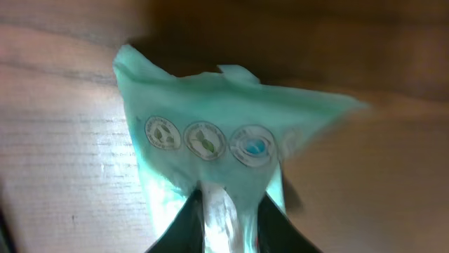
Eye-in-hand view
What translation, sideways and vertical only, points the jaws at the mint-green snack packet? Left 0.1 cm; up 3.3 cm
Compute the distance along the gripper's forward axis from the finger tips to the mint-green snack packet. 1.2 cm
